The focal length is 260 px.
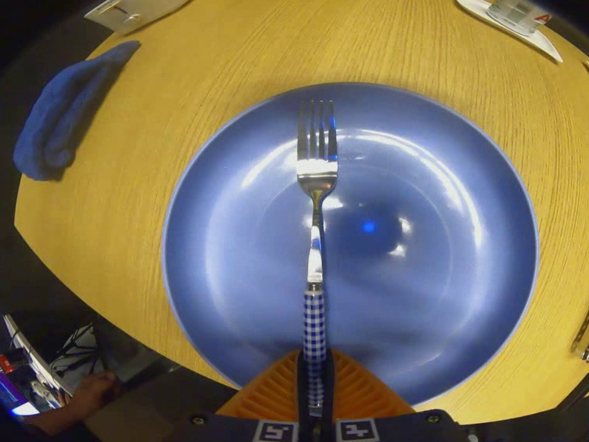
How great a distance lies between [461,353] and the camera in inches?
4.36

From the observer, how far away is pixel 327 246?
139 millimetres

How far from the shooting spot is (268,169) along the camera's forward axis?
0.466 feet

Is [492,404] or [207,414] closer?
[207,414]

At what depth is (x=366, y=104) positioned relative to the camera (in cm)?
12.1

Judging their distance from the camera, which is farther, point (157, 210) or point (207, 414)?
point (157, 210)

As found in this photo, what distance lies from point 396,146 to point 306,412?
15.1 centimetres

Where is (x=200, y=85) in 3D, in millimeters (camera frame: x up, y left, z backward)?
(128, 78, -171)

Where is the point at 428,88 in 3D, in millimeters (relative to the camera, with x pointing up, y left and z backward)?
(108, -86, -136)

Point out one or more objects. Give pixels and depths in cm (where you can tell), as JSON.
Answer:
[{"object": "blue cloth", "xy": [60, 114]}, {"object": "fork", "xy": [316, 218], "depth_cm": 13.4}, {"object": "blue plate", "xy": [438, 312], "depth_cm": 12.4}]

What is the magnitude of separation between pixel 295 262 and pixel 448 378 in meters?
0.128

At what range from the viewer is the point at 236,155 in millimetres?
136

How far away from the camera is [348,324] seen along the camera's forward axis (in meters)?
0.136

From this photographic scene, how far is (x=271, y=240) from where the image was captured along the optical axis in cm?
14.5

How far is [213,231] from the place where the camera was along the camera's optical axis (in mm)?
145

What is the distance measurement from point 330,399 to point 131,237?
195mm

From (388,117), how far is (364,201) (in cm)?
5.5
